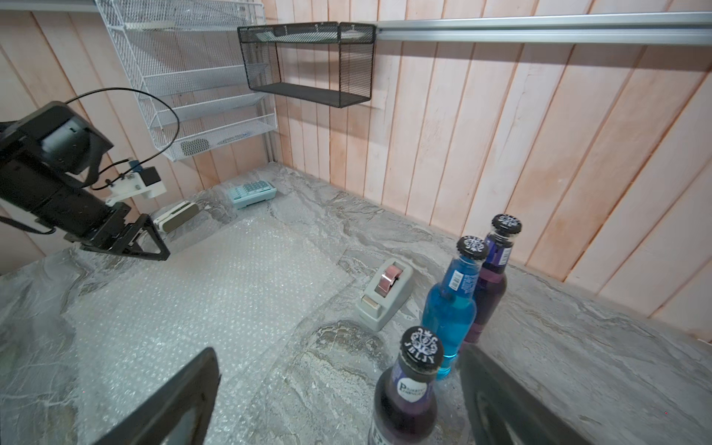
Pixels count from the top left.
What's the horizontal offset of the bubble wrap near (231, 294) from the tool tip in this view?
left 21.3 cm
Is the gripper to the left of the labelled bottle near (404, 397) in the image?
yes
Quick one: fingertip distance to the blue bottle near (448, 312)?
roughly 22.4 cm
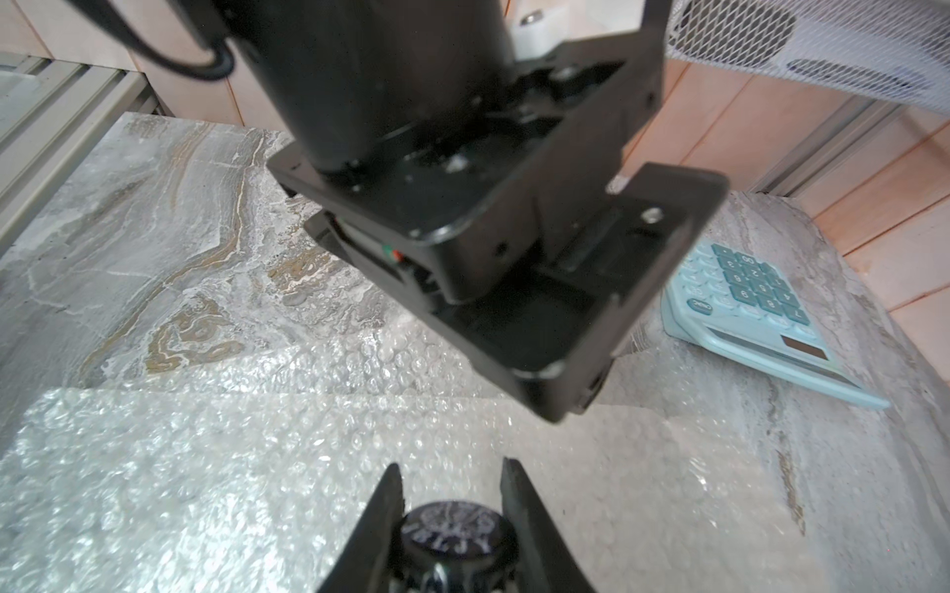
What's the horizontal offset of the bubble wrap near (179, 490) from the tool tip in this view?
left 13.0 cm
